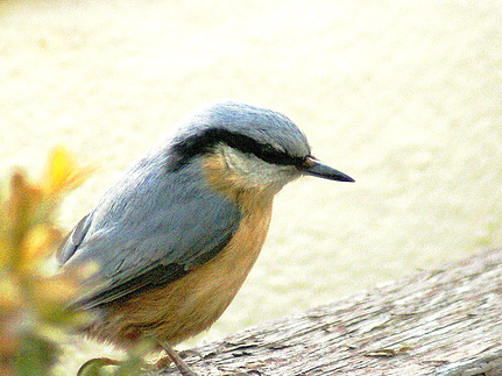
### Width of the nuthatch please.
about 4.6 centimeters

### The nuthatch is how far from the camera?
about 44.1 centimeters

